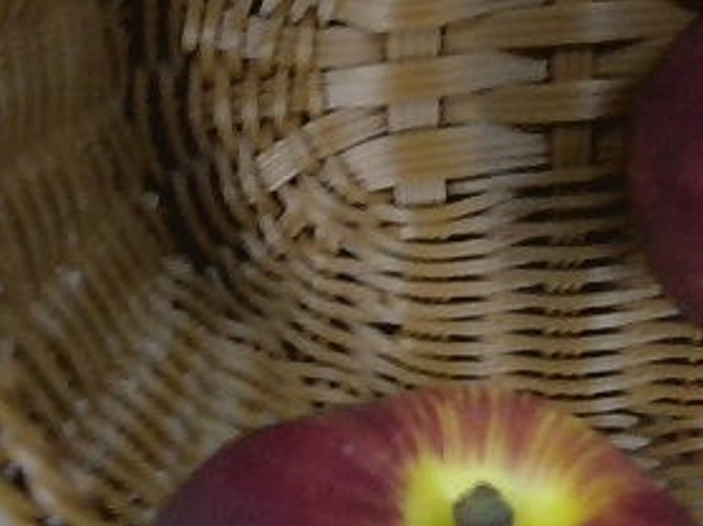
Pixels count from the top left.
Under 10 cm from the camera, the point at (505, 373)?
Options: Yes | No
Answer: No
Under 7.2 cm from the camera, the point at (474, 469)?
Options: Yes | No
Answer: No
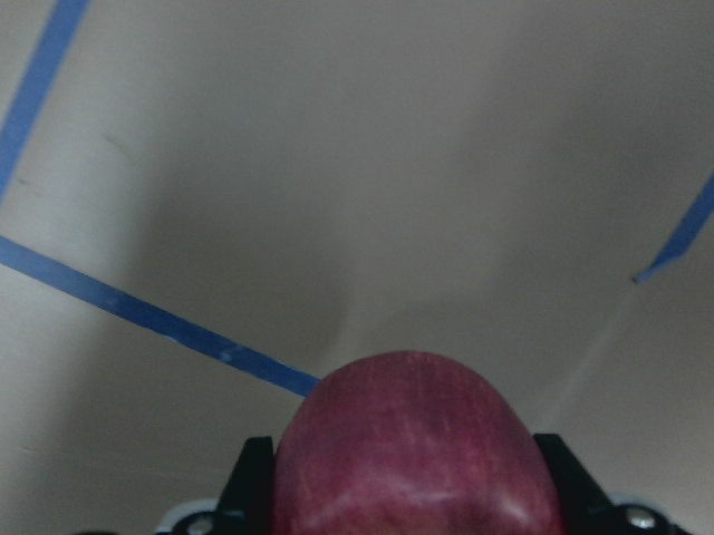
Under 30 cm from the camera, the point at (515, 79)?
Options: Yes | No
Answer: Yes
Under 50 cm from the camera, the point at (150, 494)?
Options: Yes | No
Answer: Yes
